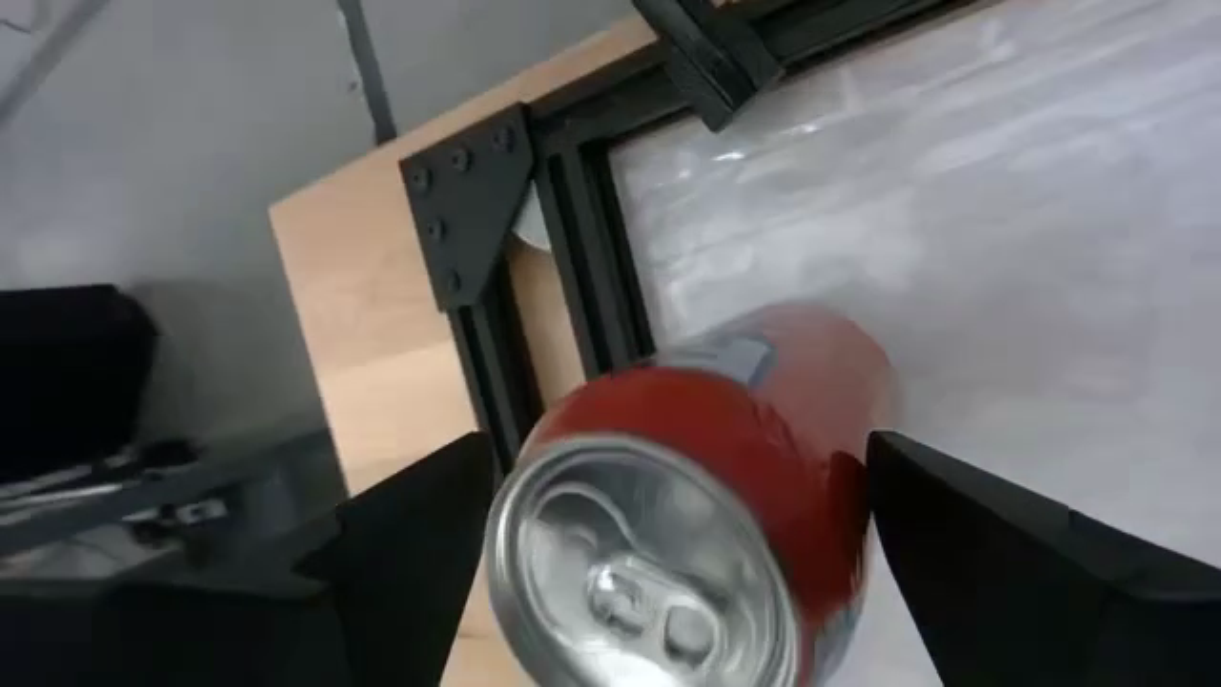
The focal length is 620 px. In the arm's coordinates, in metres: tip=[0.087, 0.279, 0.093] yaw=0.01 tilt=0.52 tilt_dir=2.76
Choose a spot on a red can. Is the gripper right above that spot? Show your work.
Red can: at (697, 520)
Going straight down, the gripper lands at: (673, 458)
Offset right in the picture ≈ 0.011 m
Offset up in the picture ≈ -0.002 m
Picture right, in the arm's axes = (cos(yaw), sin(yaw)) = (cos(0.01), sin(0.01)) = (1.000, 0.010)
Picture up, in the arm's axes = (-sin(yaw), cos(yaw)) = (-0.010, 1.000)
Move = offset right × picture right + offset up × picture up = 0.011 × (1.000, 0.010) + (-0.002) × (-0.010, 1.000) = (0.011, -0.002) m
Target = tip + move = (0.087, 0.279) + (0.011, -0.002) = (0.098, 0.277) m
Distance to move = √(0.011² + (-0.002)²) = 0.011 m
Lined up (within 0.02 m)? 0.011 < 0.02, so yes
